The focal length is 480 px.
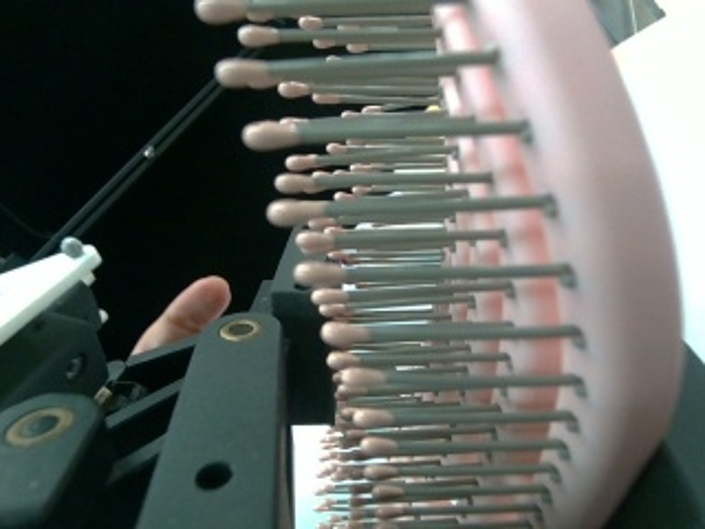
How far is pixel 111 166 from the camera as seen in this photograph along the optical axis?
1117 mm

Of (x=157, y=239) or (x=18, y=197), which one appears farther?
(x=157, y=239)

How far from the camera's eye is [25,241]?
1.042 m

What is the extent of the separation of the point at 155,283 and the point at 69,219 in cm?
22.9

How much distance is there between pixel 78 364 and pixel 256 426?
13.9 cm

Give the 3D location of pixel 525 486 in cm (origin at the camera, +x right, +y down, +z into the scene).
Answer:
(2.5, 3.1, 6.6)

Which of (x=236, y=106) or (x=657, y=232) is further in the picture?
(x=236, y=106)

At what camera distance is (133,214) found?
3.747 feet

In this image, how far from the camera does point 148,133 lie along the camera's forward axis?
115.2 centimetres

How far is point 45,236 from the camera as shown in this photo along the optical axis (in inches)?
41.75

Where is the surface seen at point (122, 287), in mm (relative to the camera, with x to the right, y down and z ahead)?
(-538, 54, 1148)

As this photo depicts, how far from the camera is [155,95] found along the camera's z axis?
115.8 centimetres

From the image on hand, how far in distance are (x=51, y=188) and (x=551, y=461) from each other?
48.12 inches

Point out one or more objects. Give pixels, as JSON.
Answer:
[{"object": "bristles", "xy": [417, 265]}]

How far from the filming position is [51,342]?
161 mm

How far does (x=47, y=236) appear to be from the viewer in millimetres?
1062

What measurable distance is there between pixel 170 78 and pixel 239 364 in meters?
1.267

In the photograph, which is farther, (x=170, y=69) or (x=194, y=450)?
(x=170, y=69)
